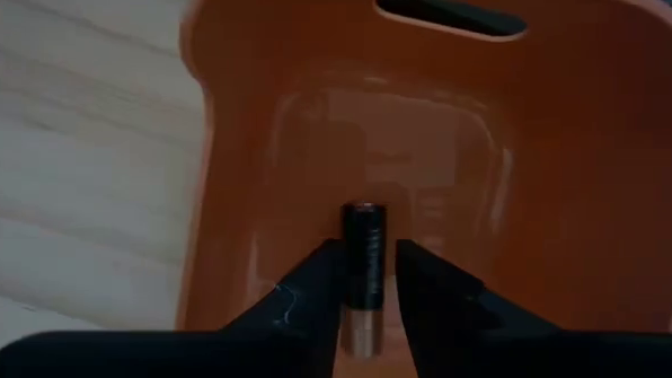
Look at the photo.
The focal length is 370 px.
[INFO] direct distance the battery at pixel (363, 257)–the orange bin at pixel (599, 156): 67 mm
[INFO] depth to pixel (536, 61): 92 mm
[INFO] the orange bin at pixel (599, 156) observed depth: 93 mm
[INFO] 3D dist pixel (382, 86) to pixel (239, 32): 55 mm
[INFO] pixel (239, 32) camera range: 79 mm
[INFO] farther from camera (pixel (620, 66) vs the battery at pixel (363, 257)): the battery at pixel (363, 257)
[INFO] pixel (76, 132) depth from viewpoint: 122 mm
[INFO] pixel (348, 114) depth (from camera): 122 mm
